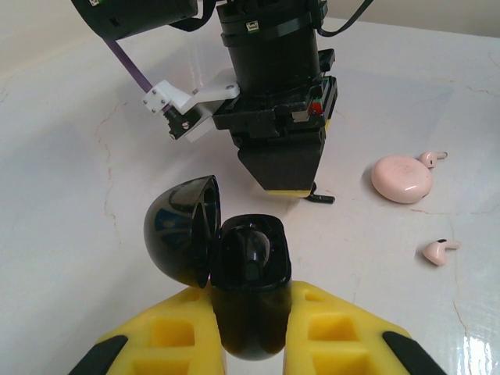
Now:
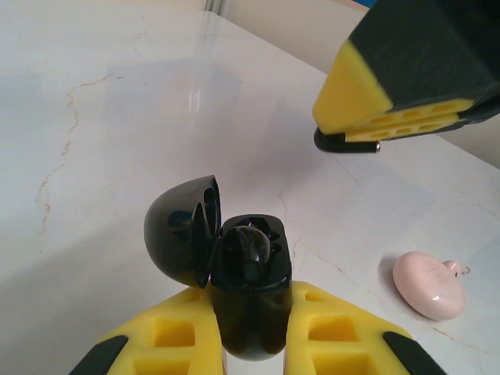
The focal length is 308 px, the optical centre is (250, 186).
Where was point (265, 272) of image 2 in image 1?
on the gripper
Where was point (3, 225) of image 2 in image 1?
[93, 235]
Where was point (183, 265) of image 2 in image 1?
on the gripper
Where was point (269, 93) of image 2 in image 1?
hidden
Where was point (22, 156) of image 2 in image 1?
[85, 190]
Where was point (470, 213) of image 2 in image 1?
[457, 100]
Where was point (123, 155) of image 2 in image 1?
[148, 164]
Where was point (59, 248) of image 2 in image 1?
[129, 237]
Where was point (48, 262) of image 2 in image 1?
[127, 247]
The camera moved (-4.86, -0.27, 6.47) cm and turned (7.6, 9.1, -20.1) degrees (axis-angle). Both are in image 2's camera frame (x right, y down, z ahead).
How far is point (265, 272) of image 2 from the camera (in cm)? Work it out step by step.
Same point in image 1: it moves with the camera, so can't triangulate
Estimated depth ~ 7.4 cm
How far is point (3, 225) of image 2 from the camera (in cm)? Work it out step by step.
Same point in image 1: (93, 235)
Lens distortion: small
With the camera's turn undone = (93, 235) rotated by (-7.6, -9.1, 20.1) degrees = (6, 210)
Shift in y = 210 - 225 = -15 px
Pixels from centre = 210 - 186 = 24 px
Depth = (focal length * move down - pixels from centre * move ahead) / shift = (308 * (-0.27) - 24 * 6.47) / (-15) = (-83.16 - 155.28) / (-15) = -238.44 / (-15) = 15.9 cm
